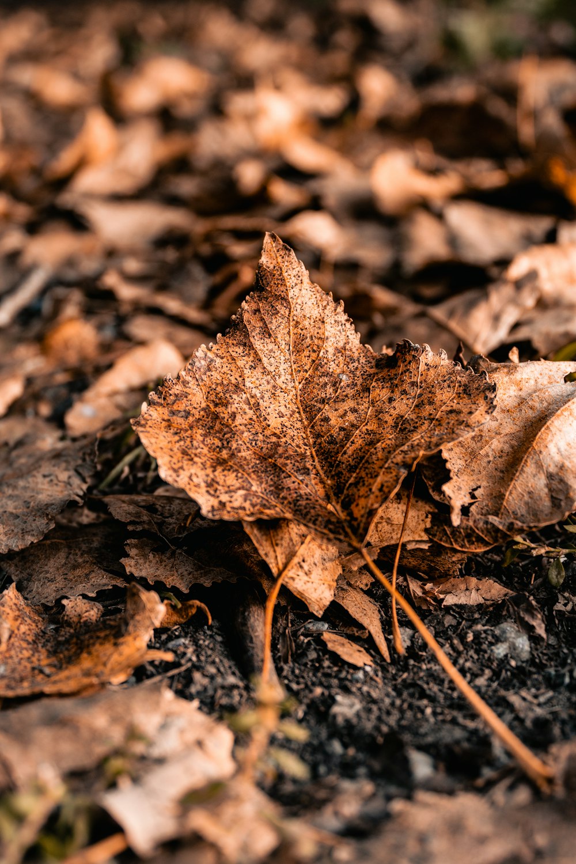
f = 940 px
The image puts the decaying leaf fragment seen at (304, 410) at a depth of seven inches.
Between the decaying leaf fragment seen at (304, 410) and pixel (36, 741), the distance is three inches.
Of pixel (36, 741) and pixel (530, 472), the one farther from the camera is pixel (530, 472).
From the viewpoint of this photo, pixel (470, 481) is six inches away.
